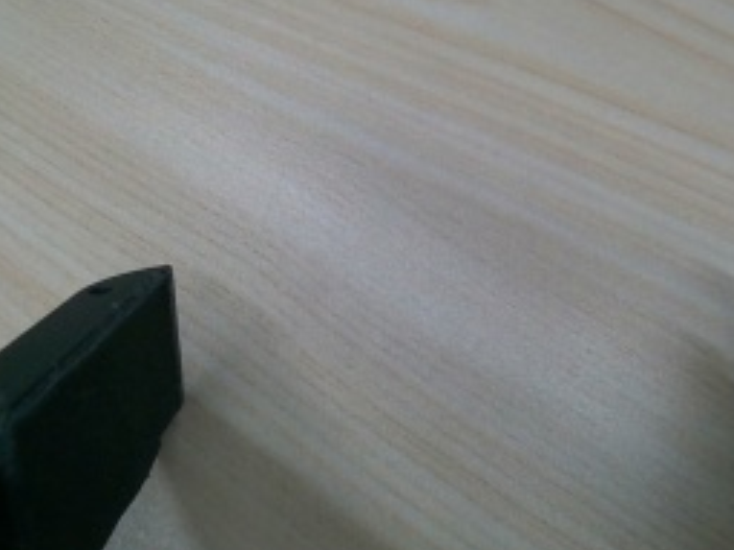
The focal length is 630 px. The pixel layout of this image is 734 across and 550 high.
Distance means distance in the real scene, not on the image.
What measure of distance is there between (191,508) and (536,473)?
0.052 metres

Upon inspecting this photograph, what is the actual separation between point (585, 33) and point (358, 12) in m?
0.050

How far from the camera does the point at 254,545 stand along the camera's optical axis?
94mm

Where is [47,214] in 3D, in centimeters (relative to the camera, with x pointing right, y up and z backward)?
(-5.9, 1.1, -11.9)

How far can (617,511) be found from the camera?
0.093 meters

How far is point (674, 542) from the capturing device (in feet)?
0.297

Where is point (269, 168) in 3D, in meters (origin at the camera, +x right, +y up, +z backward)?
(-0.019, 0.021, -0.121)

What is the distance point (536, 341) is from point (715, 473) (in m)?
0.033

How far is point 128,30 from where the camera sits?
0.453 ft

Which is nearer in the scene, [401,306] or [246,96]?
[401,306]

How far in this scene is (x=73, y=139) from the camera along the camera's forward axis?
0.414ft

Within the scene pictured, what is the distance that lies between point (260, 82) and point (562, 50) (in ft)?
0.212

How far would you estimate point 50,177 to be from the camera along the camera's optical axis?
12.3cm

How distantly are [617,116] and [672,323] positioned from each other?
4.4cm

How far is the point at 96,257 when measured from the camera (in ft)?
0.377

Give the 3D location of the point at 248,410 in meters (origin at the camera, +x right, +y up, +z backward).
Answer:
(-0.019, -0.021, -0.102)

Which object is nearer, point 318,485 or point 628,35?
point 318,485

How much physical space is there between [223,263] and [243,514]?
1.66 inches

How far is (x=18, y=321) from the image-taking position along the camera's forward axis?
11.0 cm

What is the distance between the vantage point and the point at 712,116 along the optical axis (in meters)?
0.122

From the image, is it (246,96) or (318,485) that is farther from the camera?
(246,96)
